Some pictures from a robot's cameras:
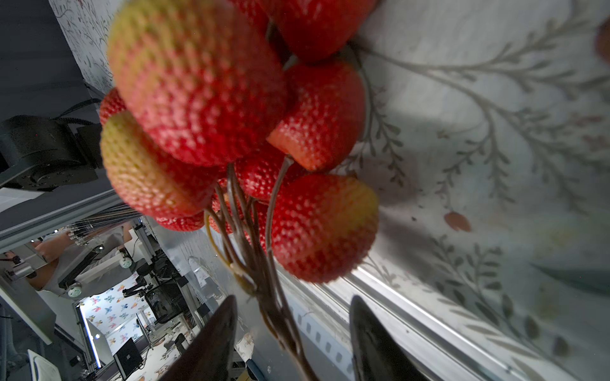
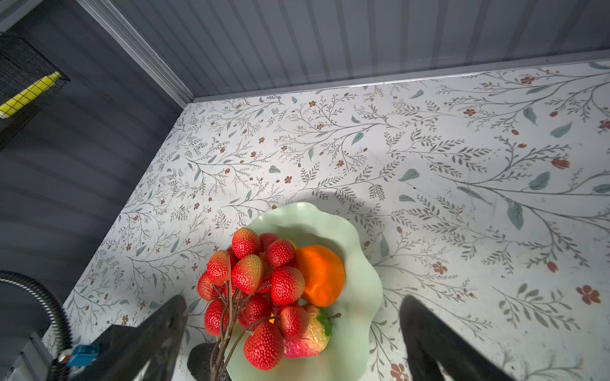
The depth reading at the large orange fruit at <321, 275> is 259mm.
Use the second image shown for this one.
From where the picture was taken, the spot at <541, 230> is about 255mm away.
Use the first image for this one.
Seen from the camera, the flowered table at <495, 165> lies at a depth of 66mm.
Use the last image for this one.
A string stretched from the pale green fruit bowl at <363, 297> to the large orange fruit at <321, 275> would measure 53mm.
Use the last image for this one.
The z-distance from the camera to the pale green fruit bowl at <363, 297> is 251mm.
